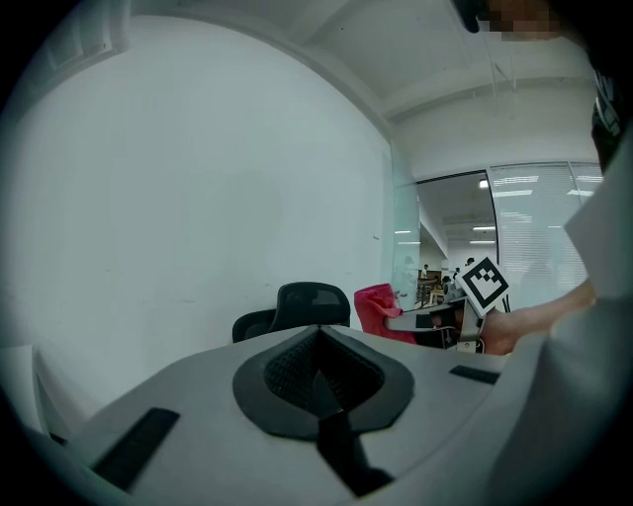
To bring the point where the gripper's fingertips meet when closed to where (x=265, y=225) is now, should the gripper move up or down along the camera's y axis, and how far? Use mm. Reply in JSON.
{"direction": "up", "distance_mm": 157}

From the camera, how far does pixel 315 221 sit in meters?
0.710

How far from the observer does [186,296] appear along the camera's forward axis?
14.79 inches

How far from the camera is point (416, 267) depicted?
4.930 feet

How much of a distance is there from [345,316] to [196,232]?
640 mm

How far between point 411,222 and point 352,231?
1.023 meters

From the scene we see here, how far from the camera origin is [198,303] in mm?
398

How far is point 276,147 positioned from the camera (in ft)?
1.901

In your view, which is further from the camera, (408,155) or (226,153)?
(408,155)

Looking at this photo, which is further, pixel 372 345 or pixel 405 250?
pixel 405 250

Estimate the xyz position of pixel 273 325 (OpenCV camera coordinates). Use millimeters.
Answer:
(-128, 213, 397)

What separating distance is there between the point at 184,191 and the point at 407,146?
253.6 cm

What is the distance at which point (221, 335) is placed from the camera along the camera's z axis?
43.3 cm

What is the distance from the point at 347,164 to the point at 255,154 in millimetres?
604

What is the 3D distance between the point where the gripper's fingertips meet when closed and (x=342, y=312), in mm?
532

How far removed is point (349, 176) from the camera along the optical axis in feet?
2.920

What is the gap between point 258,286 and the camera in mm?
536

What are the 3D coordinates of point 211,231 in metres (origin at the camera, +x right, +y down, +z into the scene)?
(-0.355, -0.069, 0.435)

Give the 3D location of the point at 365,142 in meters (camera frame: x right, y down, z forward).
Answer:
(0.400, -0.918, 1.050)

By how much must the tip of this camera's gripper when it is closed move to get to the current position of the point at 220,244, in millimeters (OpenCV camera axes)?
(-339, -80, 344)

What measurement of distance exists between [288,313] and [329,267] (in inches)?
14.36

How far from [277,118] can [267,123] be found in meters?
0.076

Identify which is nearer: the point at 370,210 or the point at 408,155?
the point at 370,210

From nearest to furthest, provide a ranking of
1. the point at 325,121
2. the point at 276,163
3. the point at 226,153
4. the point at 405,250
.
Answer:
the point at 226,153 < the point at 276,163 < the point at 325,121 < the point at 405,250

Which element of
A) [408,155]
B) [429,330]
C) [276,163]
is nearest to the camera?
[429,330]

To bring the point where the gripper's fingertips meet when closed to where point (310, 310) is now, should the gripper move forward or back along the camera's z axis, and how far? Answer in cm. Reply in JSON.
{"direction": "forward", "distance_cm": 42.2}

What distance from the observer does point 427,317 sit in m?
0.176
